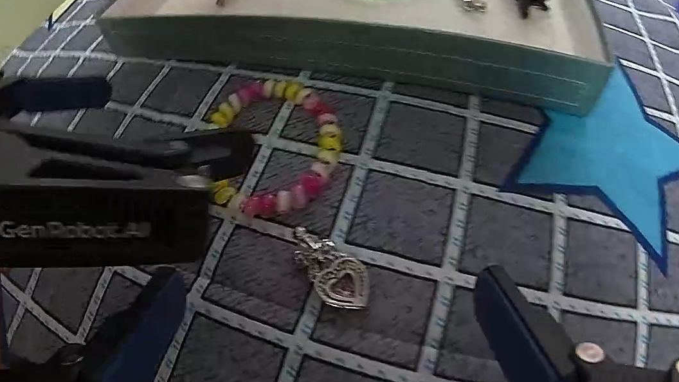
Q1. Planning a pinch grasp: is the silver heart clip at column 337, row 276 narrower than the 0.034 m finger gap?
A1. Yes.

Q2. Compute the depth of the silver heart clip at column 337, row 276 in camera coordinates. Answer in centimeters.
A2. 13.4 cm.

